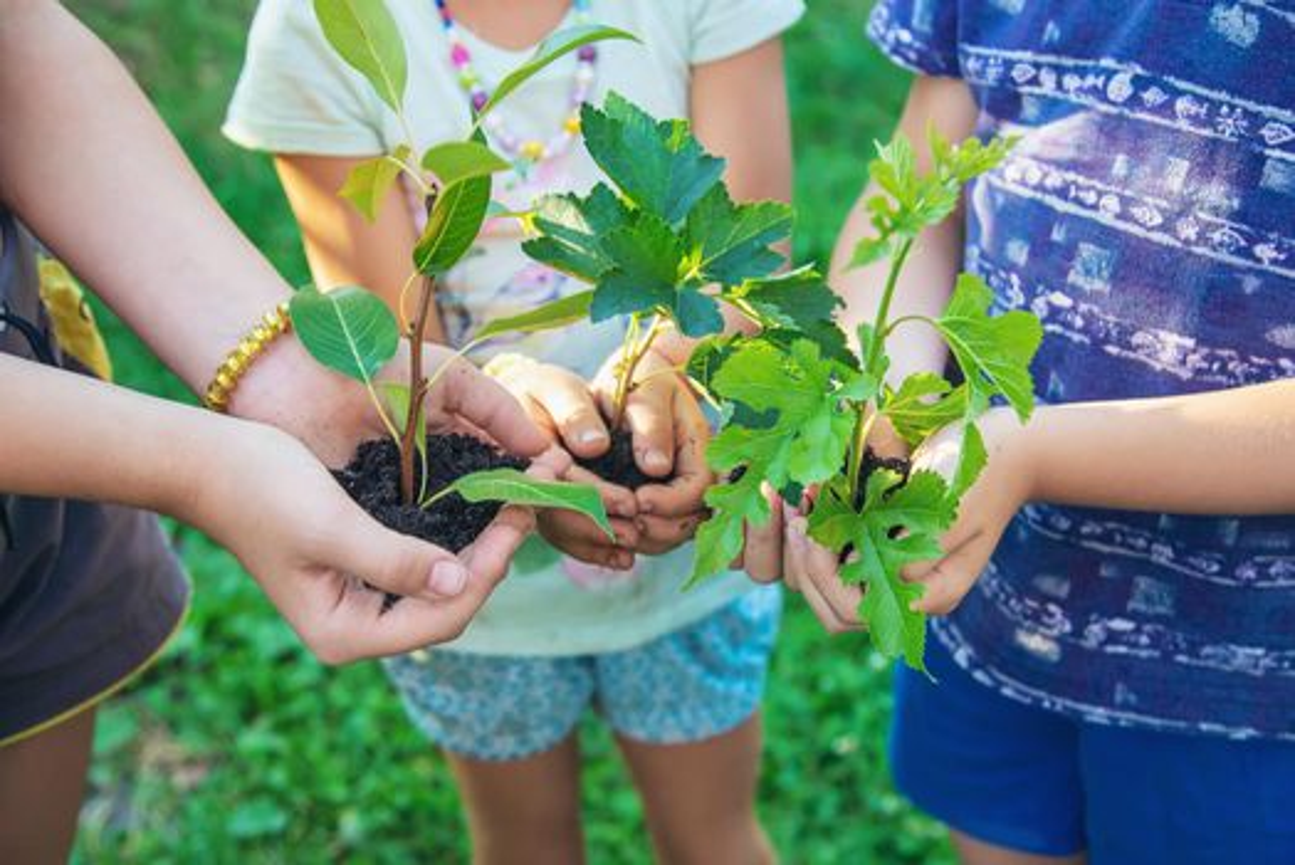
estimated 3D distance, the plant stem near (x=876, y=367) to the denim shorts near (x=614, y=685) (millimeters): 427
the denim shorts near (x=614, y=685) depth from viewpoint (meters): 1.389
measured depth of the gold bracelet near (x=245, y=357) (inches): 44.7
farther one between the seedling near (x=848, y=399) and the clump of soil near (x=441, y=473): clump of soil
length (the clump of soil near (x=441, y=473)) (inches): 3.4
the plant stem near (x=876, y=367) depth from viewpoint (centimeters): 101.8
